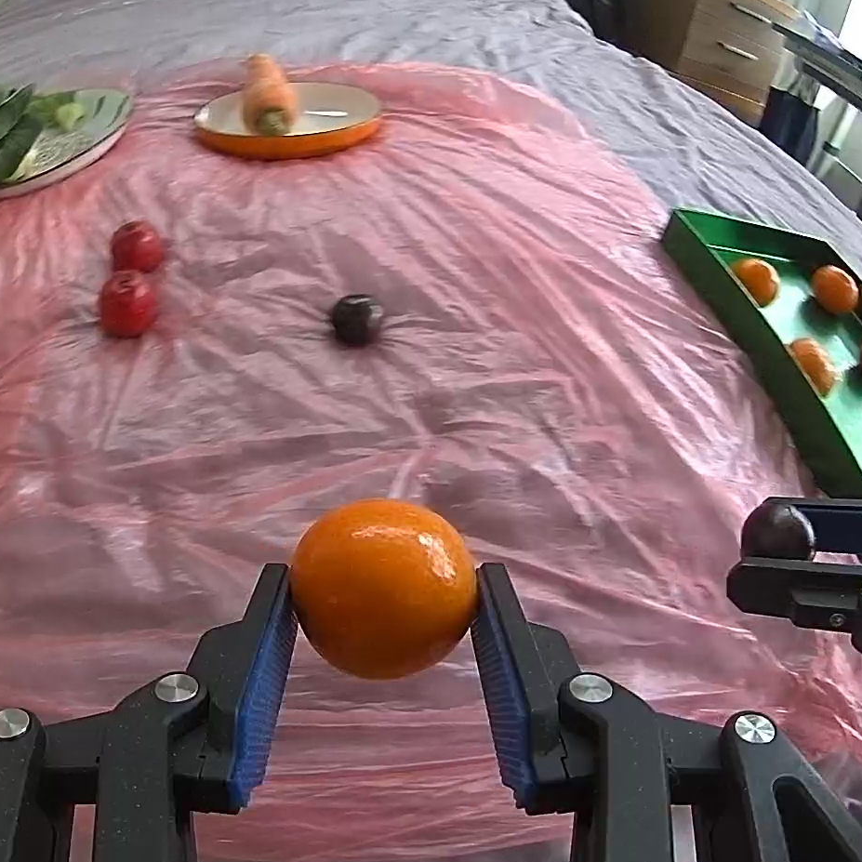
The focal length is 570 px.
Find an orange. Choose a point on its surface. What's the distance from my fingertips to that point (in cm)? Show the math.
Where the fingertips would meet: pixel (377, 580), depth ≈ 13.1 cm
Orange: pixel (383, 587), depth ≈ 10.0 cm
Ahead = object depth − fingertip depth = 10.0 − 13.1 = -3.1 cm
Right of the fingertips ≈ 0.1 cm
Down from the fingertips ≈ -0.7 cm
Total distance = √(ahead² + right² + down²) = √((-3.1)² + 0.1² + (-0.7)²) = 3.2 cm
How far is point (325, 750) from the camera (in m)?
0.169
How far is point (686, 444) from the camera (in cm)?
26.2
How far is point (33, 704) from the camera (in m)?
0.163
